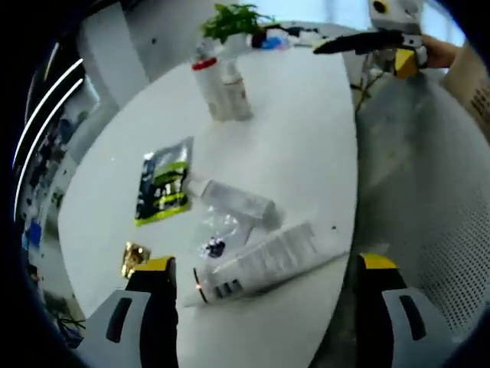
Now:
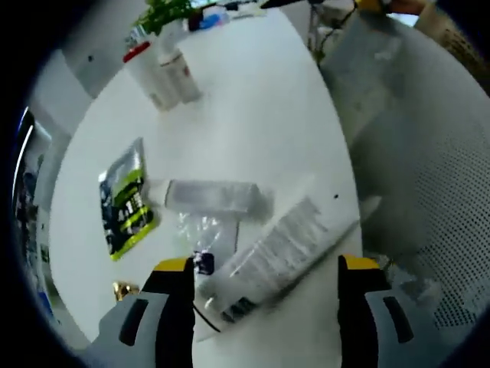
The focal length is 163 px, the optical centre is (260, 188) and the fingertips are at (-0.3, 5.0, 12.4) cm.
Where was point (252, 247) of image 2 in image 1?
[256, 245]
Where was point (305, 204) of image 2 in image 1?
[305, 227]
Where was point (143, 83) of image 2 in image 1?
[206, 93]
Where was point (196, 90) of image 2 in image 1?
[248, 111]
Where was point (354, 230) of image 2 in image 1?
[341, 257]
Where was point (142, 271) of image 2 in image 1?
[160, 242]
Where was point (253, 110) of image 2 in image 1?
[290, 142]
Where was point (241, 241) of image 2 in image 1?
[250, 240]
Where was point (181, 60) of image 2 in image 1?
[240, 84]
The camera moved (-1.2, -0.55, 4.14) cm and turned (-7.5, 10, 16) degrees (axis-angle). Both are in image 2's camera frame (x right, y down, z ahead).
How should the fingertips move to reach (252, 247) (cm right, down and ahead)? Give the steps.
In image 1: (256, 245)
Lens distortion: small
Corrected for the turn = (256, 245) rotated by (7.5, -10, -16) degrees = (241, 226)
Shift in y = 226 - 247 = -21 px
Pixels from centre = 226 - 188 = 38 px
Depth = (focal length * move down - pixels from centre * move ahead) / shift = (163 * (-0.55) - 38 * 4.14) / (-21) = (-89.65 - 157.32) / (-21) = -246.97 / (-21) = 11.8 cm
Right of the camera ~ -0.7 cm
Down from the camera ~ 4.4 cm
Offset = (right, down, depth) - fingertips = (-0.7, 4.4, 11.8) - (-0.3, 5.0, 12.4) = (-0.4, -0.6, -0.6) cm
Would the fingertips close on that exact spot? yes
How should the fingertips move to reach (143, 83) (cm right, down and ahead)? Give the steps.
In image 1: (206, 93)
Lens distortion: too large to triangulate
Depth by eye ~ 15.3 cm
Right of the camera ~ -17.3 cm
Down from the camera ~ -15.5 cm
Offset = (right, down, depth) - fingertips = (-17.3, -15.5, 15.3) - (-0.3, 5.0, 12.4) = (-17.0, -20.5, 2.9) cm
Would the fingertips close on that exact spot? no
